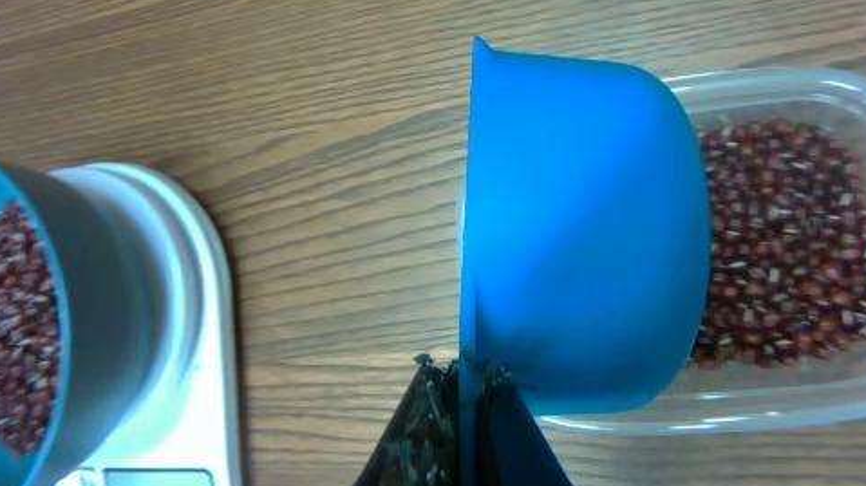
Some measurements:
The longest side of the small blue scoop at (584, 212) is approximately 67 millimetres.
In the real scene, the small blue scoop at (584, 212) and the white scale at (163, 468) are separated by 305 millimetres, point to point.
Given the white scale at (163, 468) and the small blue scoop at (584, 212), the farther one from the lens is the white scale.
